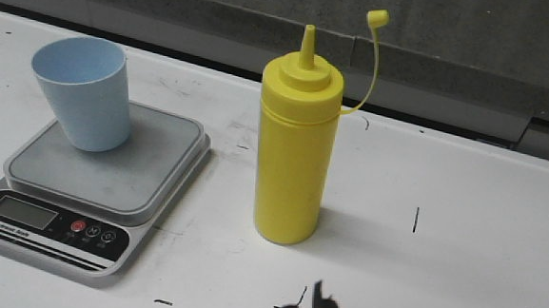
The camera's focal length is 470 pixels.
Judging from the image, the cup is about 0.101 m long.
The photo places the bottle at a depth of 0.360 m.
